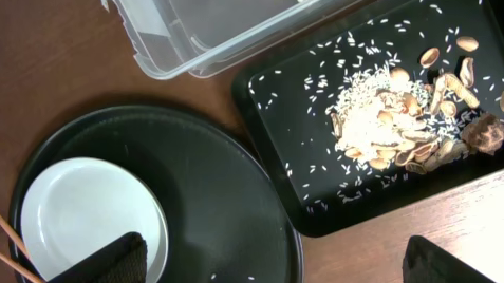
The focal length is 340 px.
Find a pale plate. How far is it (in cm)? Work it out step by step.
Pixel: (89, 203)
Edge pixels: (21, 213), (166, 231)
Size in the image = √((166 − 21)² + (231 − 213)²) = 146 px
Actual size ≈ 17.8 cm
Distance = focal length × actual size ÷ size in the image = 340 × 17.8 ÷ 146 = 41.5 cm
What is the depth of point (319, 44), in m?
0.351
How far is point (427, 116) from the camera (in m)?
0.344
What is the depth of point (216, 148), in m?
0.382
